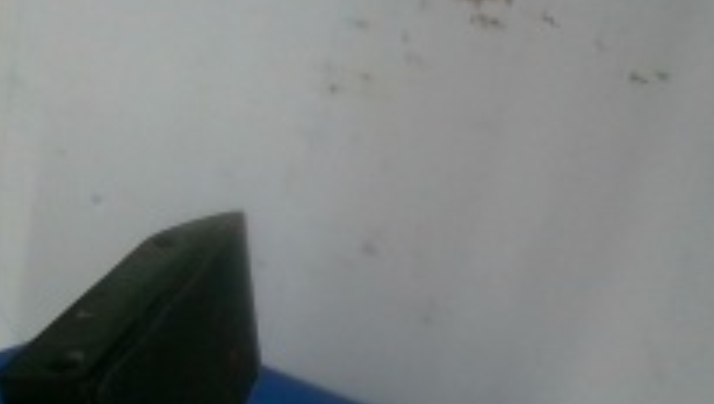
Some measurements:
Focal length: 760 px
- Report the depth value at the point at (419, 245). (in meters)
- 0.325 meters, roughly.
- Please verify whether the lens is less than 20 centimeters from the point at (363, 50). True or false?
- false
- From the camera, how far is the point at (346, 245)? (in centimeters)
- I'd estimate 33.8 centimeters.
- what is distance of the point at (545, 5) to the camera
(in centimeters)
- 29.0 centimeters, roughly.
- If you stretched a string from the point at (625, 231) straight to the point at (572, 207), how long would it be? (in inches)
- Estimated: 0.9 inches.
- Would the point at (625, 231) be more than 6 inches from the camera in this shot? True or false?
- true
